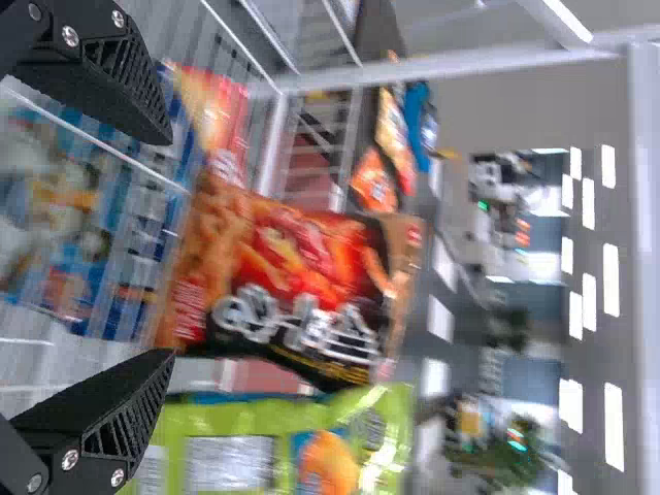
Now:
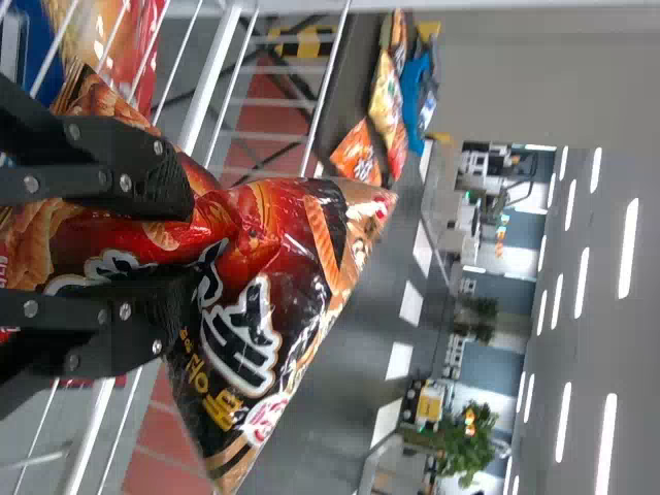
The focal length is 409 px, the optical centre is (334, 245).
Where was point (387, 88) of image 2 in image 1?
[390, 117]
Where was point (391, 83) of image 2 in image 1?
[393, 113]
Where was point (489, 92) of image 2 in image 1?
[484, 108]
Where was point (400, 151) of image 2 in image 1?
[409, 170]
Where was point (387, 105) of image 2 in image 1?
[391, 132]
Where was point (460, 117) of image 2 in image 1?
[461, 133]
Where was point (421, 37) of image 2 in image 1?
hidden
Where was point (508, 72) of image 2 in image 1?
[499, 89]
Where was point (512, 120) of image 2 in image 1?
[509, 130]
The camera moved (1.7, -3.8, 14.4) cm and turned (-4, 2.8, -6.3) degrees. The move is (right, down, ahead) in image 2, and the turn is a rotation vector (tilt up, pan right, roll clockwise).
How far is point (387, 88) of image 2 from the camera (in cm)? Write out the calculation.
In image 1: (390, 117)
Lens distortion: small
With the camera's turn undone = (390, 117) rotated by (4, -2.8, 6.3) degrees = (386, 92)
Parallax in y = 92 - 88 = 4 px, too small to triangulate
Estimated depth ≈ 110.0 cm
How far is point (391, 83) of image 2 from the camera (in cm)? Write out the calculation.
In image 1: (393, 113)
Lens distortion: small
With the camera's turn undone = (393, 113) rotated by (4, -2.8, 6.3) degrees = (390, 88)
Parallax in y = 88 - 83 = 5 px, too small to triangulate
Estimated depth ≈ 113.1 cm
